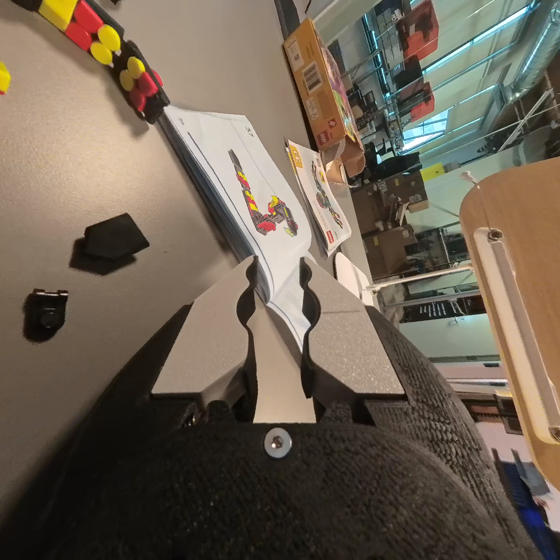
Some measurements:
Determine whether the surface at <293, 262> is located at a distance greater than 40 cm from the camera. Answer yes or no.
No.
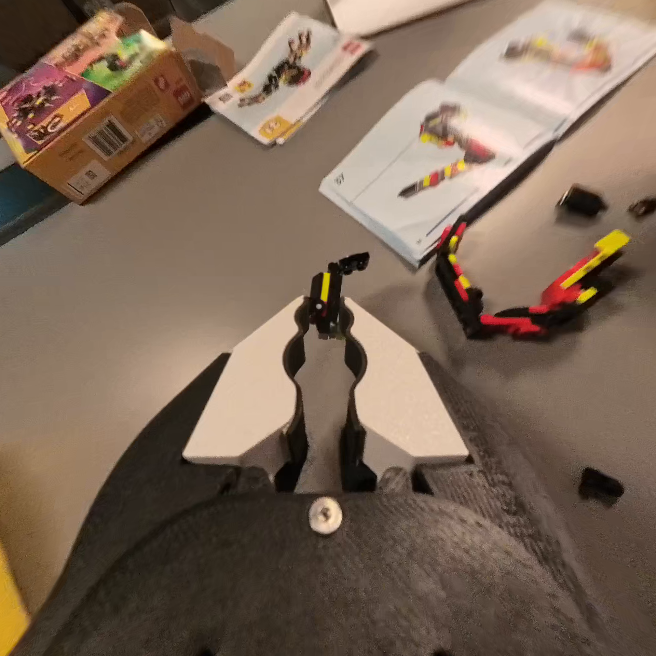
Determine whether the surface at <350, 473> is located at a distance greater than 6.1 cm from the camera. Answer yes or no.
Yes.
